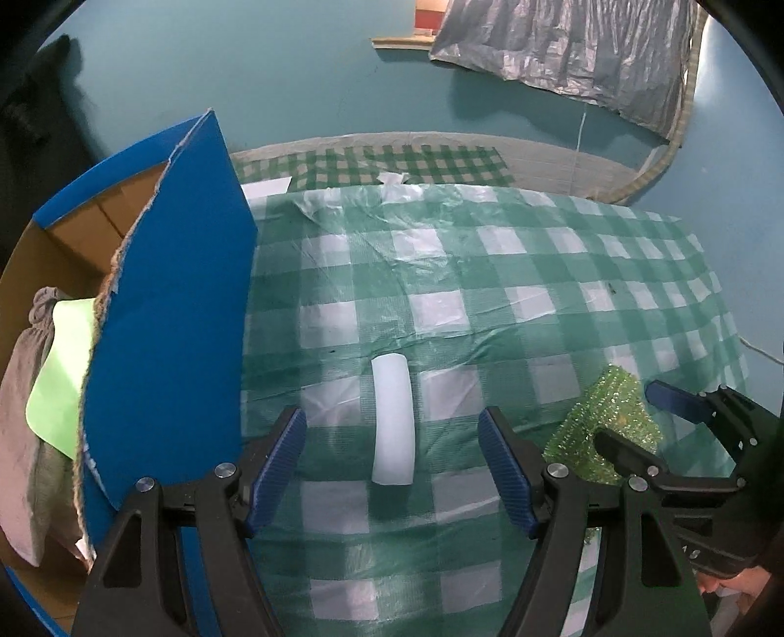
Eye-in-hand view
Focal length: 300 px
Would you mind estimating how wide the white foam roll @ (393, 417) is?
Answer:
1.9 centimetres
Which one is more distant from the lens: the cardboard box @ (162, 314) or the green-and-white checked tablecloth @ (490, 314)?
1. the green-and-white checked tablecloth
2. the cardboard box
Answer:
1
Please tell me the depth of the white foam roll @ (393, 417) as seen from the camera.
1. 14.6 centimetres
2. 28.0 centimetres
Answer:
1
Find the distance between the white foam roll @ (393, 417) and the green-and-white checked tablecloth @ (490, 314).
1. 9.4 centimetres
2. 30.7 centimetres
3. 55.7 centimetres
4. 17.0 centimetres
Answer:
1
